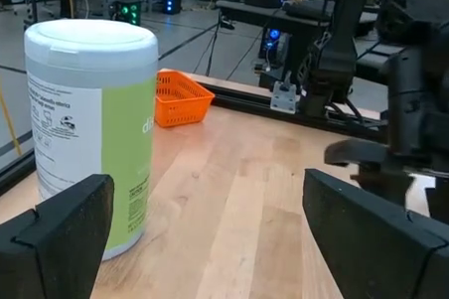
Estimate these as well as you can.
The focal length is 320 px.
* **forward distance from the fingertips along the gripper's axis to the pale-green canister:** 133 millimeters
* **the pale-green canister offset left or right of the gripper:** 77 millimeters left
